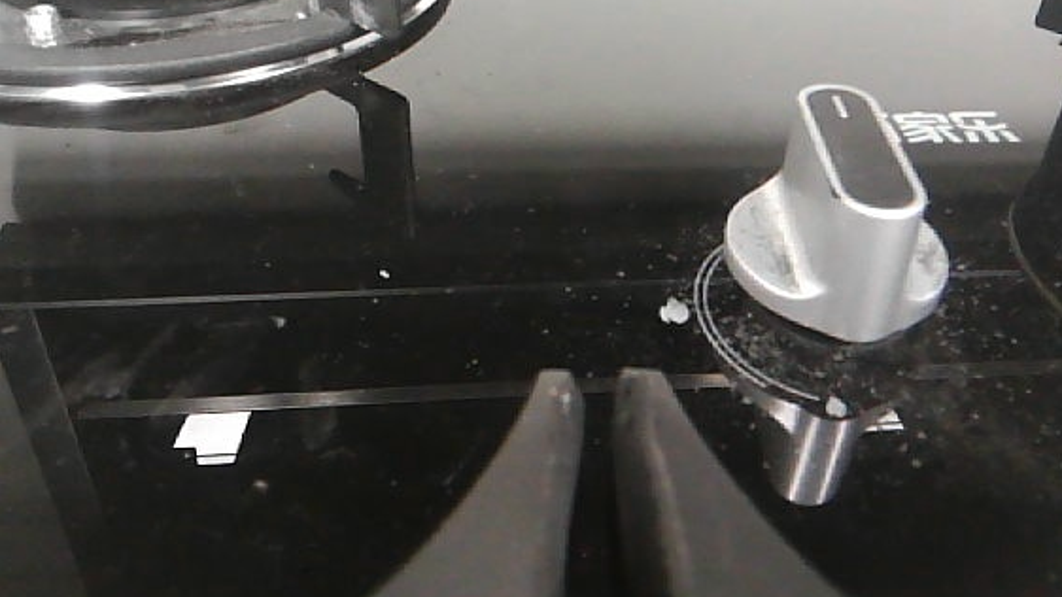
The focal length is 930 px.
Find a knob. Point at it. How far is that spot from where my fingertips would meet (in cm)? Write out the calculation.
Where the fingertips would meet: pixel (598, 438), depth ≈ 11.6 cm
Knob: pixel (834, 248), depth ≈ 16.4 cm
Forward = object depth - fingertip depth = 16.4 - 11.6 = 4.8 cm
Right of the fingertips ≈ 4.1 cm
Down from the fingertips ≈ -2.0 cm
Straight-line distance = √(forward² + right² + down²) = √(4.8² + 4.1² + (-2.0)²) = 6.6 cm
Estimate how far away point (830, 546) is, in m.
0.148
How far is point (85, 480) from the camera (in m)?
0.153
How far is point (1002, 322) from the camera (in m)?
0.192
